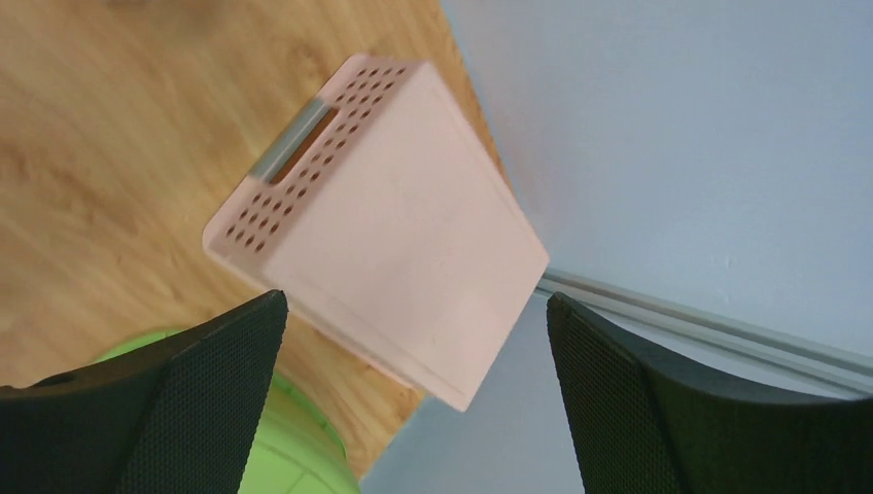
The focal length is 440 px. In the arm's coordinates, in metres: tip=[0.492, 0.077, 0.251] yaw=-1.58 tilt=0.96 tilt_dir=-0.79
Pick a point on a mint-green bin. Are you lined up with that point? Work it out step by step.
Mint-green bin: pixel (299, 465)
Where the gripper would land if it went straight down: (192, 215)
Gap right in the picture ≈ 0.027 m
Gap up in the picture ≈ -0.177 m
Picture right, in the arm's axes = (cos(yaw), sin(yaw)) = (cos(-1.58), sin(-1.58)) = (-0.009, -1.000)
Picture up, in the arm's axes = (-sin(yaw), cos(yaw)) = (1.000, -0.009)
Move = gap right * picture right + gap up * picture up = 0.027 * (-0.009, -1.000) + (-0.177) * (1.000, -0.009) = (-0.177, -0.025) m
Goal = tip + move = (0.492, 0.077) + (-0.177, -0.025) = (0.315, 0.052) m
Length of the move = sqrt((-0.177)^2 + (-0.025)^2) = 0.179 m
Lined up (within 0.02 m)? 0.179 >= 0.02, so no
